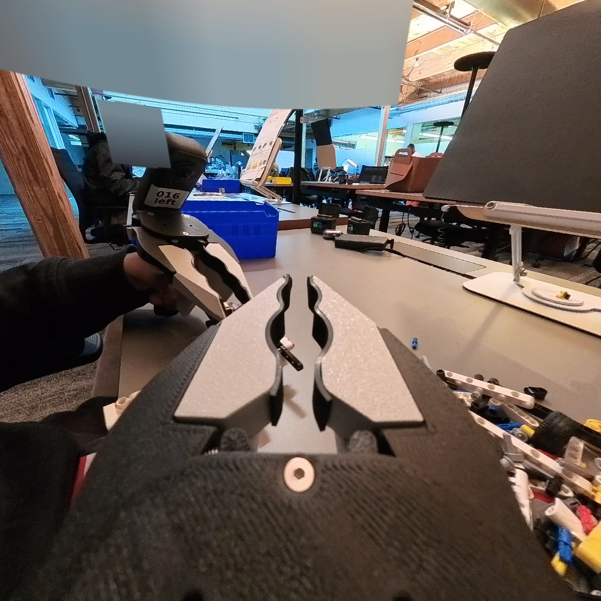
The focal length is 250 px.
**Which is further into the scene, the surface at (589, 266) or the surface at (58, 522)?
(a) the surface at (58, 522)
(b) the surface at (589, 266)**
b

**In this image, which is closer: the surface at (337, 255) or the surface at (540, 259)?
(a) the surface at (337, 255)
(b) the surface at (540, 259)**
a

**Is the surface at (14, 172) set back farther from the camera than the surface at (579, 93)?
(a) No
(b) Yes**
b

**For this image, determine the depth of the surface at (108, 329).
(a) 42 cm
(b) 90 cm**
a

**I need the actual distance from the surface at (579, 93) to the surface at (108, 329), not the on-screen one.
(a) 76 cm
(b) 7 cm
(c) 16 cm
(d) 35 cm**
a

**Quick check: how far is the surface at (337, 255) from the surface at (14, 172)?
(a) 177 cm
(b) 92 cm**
a

